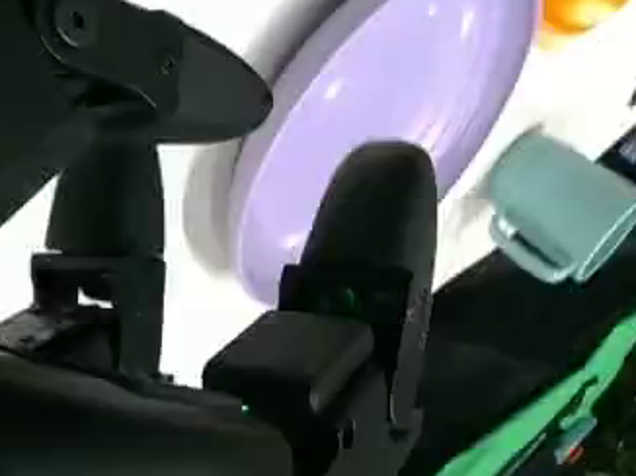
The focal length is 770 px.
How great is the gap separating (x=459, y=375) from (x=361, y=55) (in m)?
0.741

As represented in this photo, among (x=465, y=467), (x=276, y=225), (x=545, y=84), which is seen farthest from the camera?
(x=465, y=467)

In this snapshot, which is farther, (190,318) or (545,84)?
(545,84)

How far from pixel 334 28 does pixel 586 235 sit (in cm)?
32.8

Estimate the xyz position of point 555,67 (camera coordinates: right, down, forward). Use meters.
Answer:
(0.161, -0.116, 0.526)

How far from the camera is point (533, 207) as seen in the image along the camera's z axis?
0.560 metres

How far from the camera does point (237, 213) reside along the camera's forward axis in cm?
29.5

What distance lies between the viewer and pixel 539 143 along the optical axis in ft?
1.867

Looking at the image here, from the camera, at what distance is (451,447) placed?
937 millimetres

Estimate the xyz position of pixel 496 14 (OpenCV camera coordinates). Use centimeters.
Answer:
(8.5, -10.7, 37.1)

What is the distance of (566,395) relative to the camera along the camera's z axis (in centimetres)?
111.0

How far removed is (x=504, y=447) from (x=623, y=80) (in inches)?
21.05

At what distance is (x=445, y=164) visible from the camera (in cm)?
44.0

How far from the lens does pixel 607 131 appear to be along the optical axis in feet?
2.499

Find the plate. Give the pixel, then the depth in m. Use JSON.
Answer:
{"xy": [404, 88], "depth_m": 0.371}

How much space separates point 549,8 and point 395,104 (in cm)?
11.4

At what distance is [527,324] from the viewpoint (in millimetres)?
1049

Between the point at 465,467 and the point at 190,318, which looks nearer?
the point at 190,318
